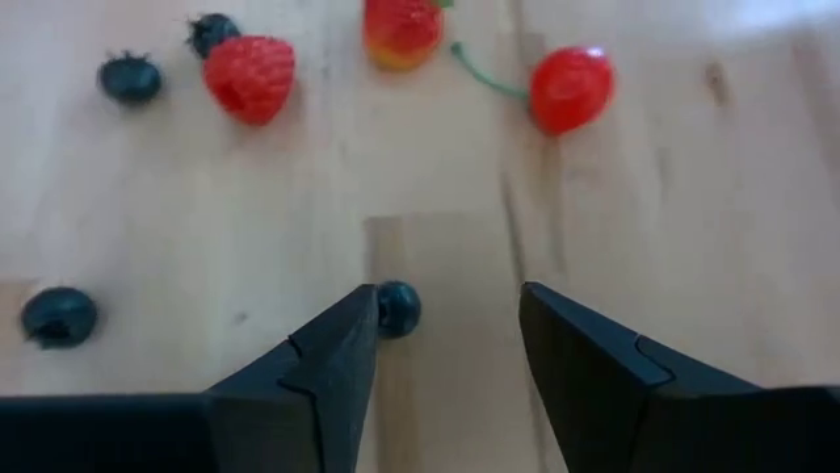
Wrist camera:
**If the arm is centered on the cherry at (571, 90) and needs to be centered on the raspberry, does it move left or right in the camera view? Return JSON.**
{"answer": "left"}

**Which side edge of the image does the raspberry manage to be nearer to than the cherry at (571, 90), right or left? Return JSON.**
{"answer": "left"}

